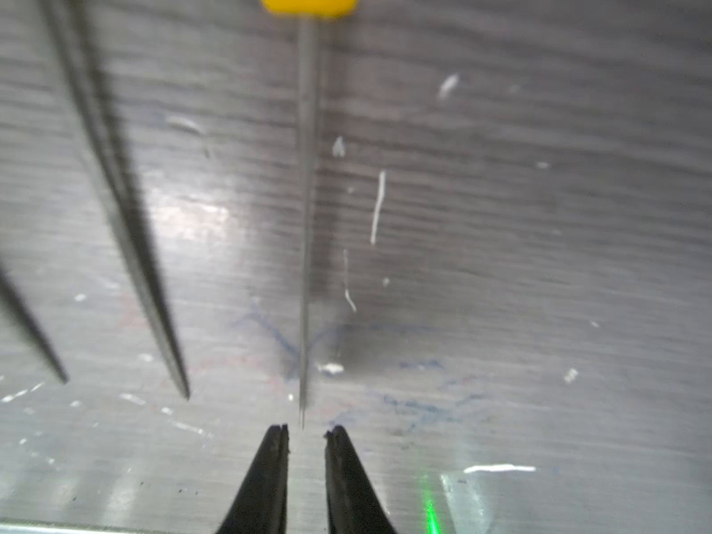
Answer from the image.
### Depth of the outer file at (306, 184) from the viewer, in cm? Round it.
6 cm

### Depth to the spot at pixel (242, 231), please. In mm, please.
68 mm

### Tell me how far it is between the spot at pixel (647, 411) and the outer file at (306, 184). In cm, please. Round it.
15 cm

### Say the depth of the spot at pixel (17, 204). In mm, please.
58 mm

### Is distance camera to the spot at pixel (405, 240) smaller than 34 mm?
No

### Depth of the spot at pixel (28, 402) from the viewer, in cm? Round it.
10 cm

